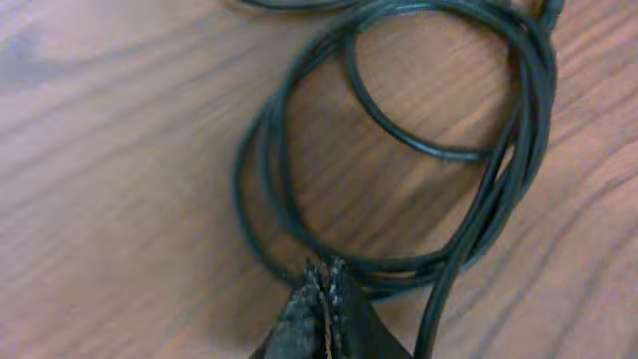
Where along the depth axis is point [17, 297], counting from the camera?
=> roughly 13.6cm
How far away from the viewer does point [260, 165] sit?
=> roughly 14.0cm
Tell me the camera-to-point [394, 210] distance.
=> roughly 13.1cm
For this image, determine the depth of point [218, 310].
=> roughly 12.8cm
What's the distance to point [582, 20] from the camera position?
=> roughly 14.6cm
